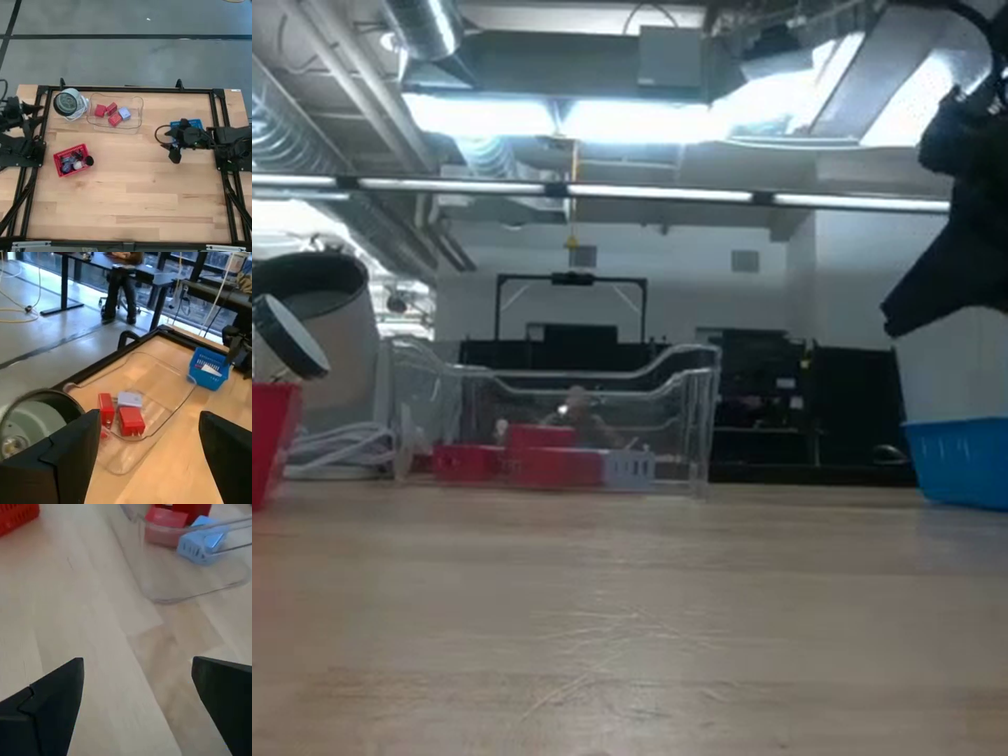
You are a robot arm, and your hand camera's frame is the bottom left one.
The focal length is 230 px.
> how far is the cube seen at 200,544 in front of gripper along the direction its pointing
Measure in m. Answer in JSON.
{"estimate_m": 0.205}
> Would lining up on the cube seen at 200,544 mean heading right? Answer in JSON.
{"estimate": true}
